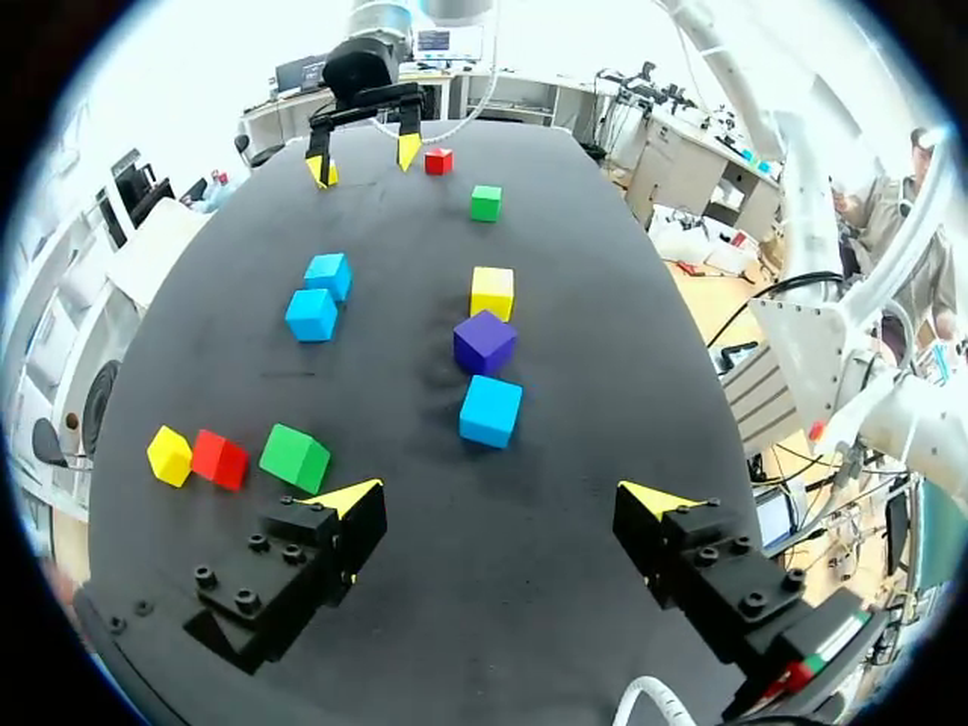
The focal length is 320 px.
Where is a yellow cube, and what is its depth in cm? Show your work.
Location: (492, 286)
Edges: (472, 292), (513, 295)
Size in the image = √((513 - 472)² + (295 - 292)²) = 41 px
Actual size ≈ 2.9 cm
Distance from the camera = focal length · actual size / size in the image = 320 · 2.9 / 41 = 22.6 cm
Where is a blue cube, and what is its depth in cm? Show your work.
Location: (492, 401)
Edges: (481, 441), (498, 380)
Size in the image = √((498 - 481)² + (441 - 380)²) = 63 px
Actual size ≈ 3.8 cm
Distance from the camera = focal length · actual size / size in the image = 320 · 3.8 / 63 = 19.3 cm
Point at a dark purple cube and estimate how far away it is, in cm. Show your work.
Location: (486, 341)
Edges: (460, 365), (503, 322)
Size in the image = √((503 - 460)² + (365 - 322)²) = 61 px
Actual size ≈ 4.1 cm
Distance from the camera = focal length · actual size / size in the image = 320 · 4.1 / 61 = 21.5 cm
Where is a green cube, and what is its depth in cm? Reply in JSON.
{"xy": [294, 457], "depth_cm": 14.9}
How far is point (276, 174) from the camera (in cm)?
40.0
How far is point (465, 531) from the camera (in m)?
0.17
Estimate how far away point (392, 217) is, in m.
0.32
